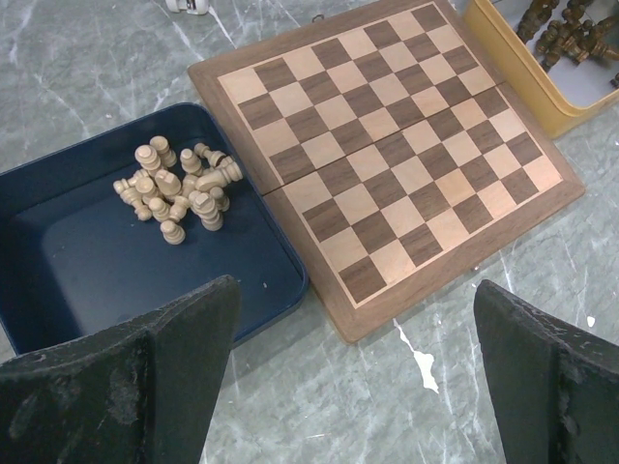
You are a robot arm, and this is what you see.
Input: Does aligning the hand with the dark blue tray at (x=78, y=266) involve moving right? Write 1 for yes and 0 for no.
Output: 0
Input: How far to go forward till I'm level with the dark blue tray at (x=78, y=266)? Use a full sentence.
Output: Counting only the direction the gripper points, the dark blue tray at (x=78, y=266) is ahead of the jaw tips by 10.7 cm.
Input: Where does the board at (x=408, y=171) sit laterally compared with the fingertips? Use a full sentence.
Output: The lateral shift required before the jaws line up with the board at (x=408, y=171) is 3.8 cm right.
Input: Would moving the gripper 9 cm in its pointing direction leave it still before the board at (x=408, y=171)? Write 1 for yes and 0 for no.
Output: 1
